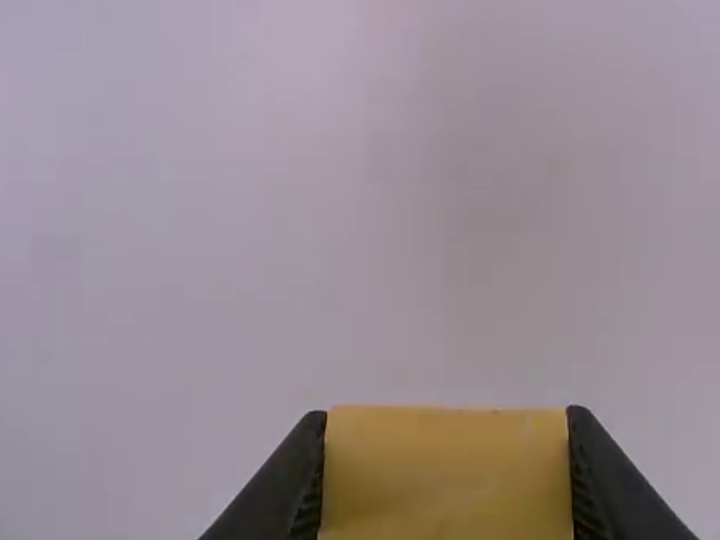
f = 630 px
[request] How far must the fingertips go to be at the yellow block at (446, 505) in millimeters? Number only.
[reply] 17
